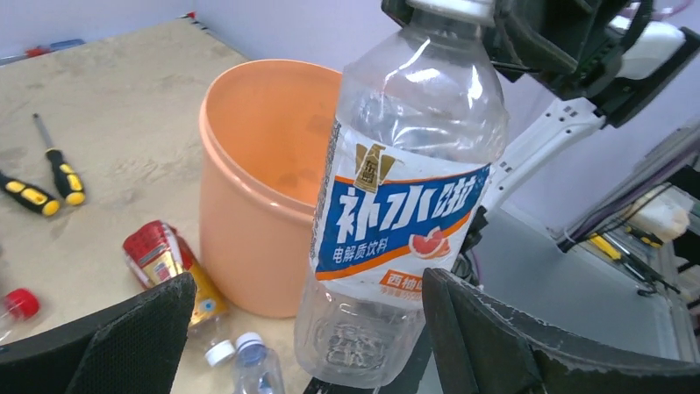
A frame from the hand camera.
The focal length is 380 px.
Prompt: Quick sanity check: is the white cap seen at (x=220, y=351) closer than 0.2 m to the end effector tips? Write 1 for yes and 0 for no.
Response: 0

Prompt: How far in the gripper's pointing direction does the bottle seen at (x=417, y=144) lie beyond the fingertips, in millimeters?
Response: 17 mm.

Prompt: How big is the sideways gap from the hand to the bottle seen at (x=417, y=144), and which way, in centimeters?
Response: Right by 3.5 cm.

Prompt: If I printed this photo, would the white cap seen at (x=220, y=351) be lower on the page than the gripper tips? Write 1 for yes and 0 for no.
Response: 1.

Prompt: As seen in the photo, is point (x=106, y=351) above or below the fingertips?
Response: Below.

